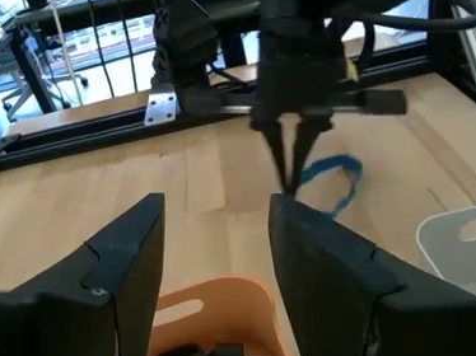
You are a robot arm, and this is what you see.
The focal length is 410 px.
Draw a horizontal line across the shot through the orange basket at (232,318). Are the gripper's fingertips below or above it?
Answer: above
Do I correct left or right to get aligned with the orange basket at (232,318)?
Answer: right
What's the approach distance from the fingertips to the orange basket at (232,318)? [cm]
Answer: 14.3 centimeters
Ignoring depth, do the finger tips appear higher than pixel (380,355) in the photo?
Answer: yes
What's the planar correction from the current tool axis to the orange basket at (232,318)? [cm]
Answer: 2.5 centimeters to the right and 17.2 centimeters down
